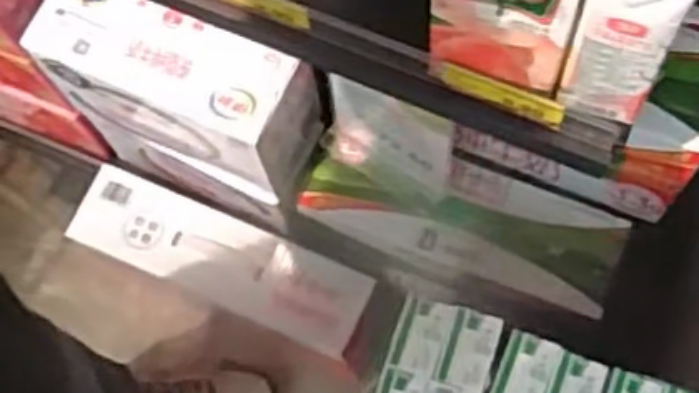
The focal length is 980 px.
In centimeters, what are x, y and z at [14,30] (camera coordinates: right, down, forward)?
(-33.2, -16.5, 98.4)

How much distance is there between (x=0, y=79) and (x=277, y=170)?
363mm

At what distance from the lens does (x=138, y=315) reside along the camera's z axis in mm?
1367

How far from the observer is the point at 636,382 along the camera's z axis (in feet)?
2.56

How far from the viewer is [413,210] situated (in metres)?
1.06

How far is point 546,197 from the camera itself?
1056mm

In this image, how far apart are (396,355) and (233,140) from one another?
10.74 inches

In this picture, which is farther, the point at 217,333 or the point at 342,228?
the point at 217,333

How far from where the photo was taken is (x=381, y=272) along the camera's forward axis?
1.13 m

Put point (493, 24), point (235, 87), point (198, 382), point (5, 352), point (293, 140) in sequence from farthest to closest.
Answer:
point (198, 382), point (293, 140), point (235, 87), point (493, 24), point (5, 352)

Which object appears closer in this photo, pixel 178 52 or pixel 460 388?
pixel 460 388

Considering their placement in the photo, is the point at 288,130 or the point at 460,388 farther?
the point at 288,130

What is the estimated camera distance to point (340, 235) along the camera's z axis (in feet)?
3.63

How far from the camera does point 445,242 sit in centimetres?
104.2

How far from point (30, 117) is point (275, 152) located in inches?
15.10

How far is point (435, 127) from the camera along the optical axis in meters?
0.93

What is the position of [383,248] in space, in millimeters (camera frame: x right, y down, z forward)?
(38, 58, 1087)

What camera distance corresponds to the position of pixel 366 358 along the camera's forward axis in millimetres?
1114

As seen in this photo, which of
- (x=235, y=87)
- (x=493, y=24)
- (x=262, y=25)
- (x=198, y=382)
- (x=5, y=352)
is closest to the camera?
(x=5, y=352)

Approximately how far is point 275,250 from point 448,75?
0.50m

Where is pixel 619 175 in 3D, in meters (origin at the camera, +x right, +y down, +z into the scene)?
(0.265, -0.020, 0.952)

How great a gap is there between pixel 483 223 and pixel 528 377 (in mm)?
276

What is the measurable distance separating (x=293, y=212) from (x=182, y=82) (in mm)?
225
